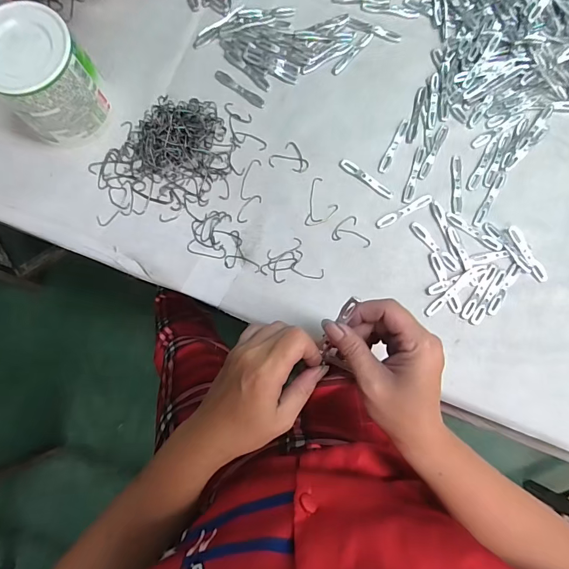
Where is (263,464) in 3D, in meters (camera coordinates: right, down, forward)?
(-0.017, 0.149, 0.297)

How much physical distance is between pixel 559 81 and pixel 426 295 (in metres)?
0.299

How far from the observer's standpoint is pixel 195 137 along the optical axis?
42.5 cm

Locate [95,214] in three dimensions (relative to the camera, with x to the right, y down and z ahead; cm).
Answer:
(-21.1, -7.7, 42.0)

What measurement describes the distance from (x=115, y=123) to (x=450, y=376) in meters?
0.468

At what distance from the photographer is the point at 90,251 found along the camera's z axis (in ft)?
1.358

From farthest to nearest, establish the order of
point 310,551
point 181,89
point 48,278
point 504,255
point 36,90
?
1. point 48,278
2. point 181,89
3. point 504,255
4. point 36,90
5. point 310,551

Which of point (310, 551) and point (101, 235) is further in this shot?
point (101, 235)

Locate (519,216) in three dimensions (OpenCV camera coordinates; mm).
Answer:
(262, -74, 417)

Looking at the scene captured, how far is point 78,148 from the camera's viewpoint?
0.426 metres

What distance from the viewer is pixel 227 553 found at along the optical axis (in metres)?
0.227

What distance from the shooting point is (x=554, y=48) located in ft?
1.445

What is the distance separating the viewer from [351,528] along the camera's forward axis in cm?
22.9

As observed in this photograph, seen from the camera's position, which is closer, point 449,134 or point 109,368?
point 449,134

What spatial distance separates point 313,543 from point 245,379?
11.4cm

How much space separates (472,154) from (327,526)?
41.1 cm

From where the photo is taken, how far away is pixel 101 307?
3.748 feet

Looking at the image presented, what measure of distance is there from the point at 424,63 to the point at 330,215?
22.0 cm

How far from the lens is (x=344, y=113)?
440 mm

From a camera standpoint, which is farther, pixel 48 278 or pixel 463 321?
pixel 48 278

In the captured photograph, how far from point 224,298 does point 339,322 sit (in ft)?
0.537

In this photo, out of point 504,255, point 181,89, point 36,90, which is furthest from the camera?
point 181,89

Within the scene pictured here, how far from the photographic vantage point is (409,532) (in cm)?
22.0
